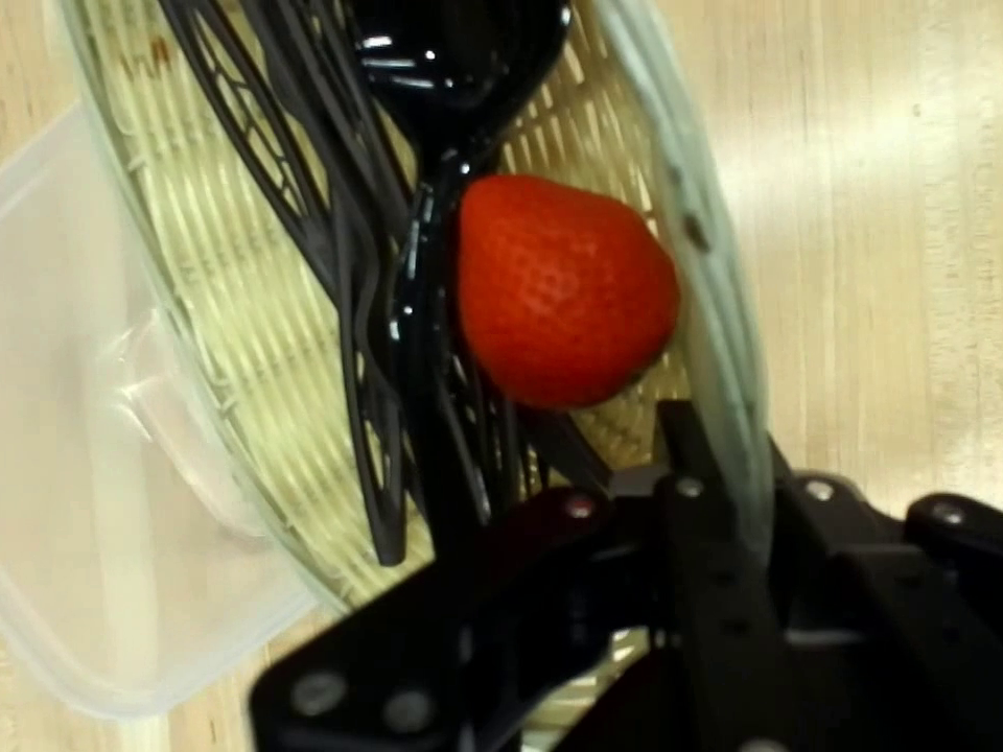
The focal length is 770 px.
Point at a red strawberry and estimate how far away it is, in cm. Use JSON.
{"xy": [564, 292], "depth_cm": 15.0}
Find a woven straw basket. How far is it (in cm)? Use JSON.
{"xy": [220, 282], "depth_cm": 21.2}
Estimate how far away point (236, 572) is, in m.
0.35
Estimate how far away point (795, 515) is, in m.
0.12
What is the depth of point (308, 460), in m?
0.22
